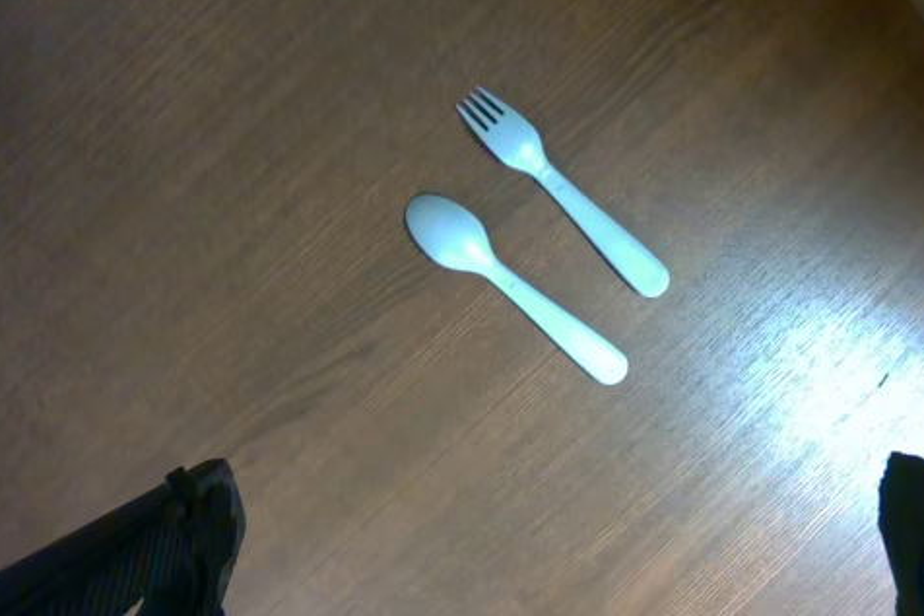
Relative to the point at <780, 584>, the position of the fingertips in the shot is higher.
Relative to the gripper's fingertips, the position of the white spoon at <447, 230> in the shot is higher.
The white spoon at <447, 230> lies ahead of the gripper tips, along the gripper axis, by 257 millimetres.
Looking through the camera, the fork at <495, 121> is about 353 millimetres away.
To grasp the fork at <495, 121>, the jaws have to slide left.
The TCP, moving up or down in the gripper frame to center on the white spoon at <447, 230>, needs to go 58 millimetres down.
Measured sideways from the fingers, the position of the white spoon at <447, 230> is 56 millimetres to the left.
